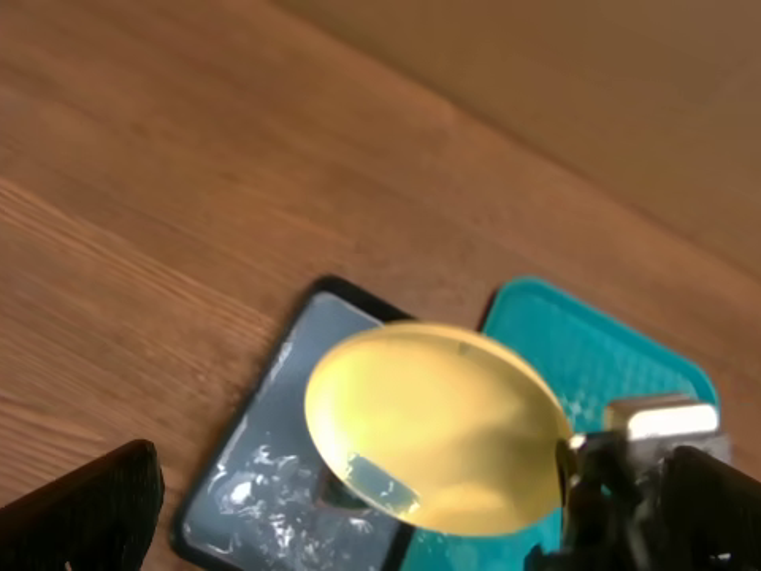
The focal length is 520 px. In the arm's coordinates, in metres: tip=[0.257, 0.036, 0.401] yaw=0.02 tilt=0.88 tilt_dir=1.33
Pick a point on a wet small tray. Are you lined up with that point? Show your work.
Wet small tray: at (260, 478)
Where the gripper would land if lowered straight down: (273, 490)
Offset right in the picture ≈ -0.012 m
Offset up in the picture ≈ 0.010 m
Picture right, in the arm's axes = (cos(yaw), sin(yaw)) = (cos(0.02), sin(0.02)) = (1.000, 0.020)
Picture up, in the arm's axes = (-sin(yaw), cos(yaw)) = (-0.020, 1.000)
Move = offset right · picture right + offset up · picture up = -0.012 · (1.000, 0.020) + 0.010 · (-0.020, 1.000) = (-0.012, 0.010) m
Goal = tip + move = (0.257, 0.036) + (-0.012, 0.010) = (0.245, 0.046) m
Distance to move = √((-0.012)² + 0.010²) = 0.016 m
Lined up (within 0.02 m)? 0.016 < 0.02, so yes
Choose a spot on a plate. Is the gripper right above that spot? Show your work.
Plate: at (435, 419)
Where the gripper would land if lowered straight down: (273, 490)
Offset right in the picture ≈ 0.096 m
Offset up in the picture ≈ 0.046 m
Picture right, in the arm's axes = (cos(yaw), sin(yaw)) = (cos(0.02), sin(0.02)) = (1.000, 0.020)
Picture up, in the arm's axes = (-sin(yaw), cos(yaw)) = (-0.020, 1.000)
Move = offset right · picture right + offset up · picture up = 0.096 · (1.000, 0.020) + 0.046 · (-0.020, 1.000) = (0.095, 0.048) m
Goal = tip + move = (0.257, 0.036) + (0.095, 0.048) = (0.352, 0.084) m
Distance to move = √(0.095² + 0.048²) = 0.106 m
Lined up (within 0.02 m)? 0.106 ≥ 0.02, so no
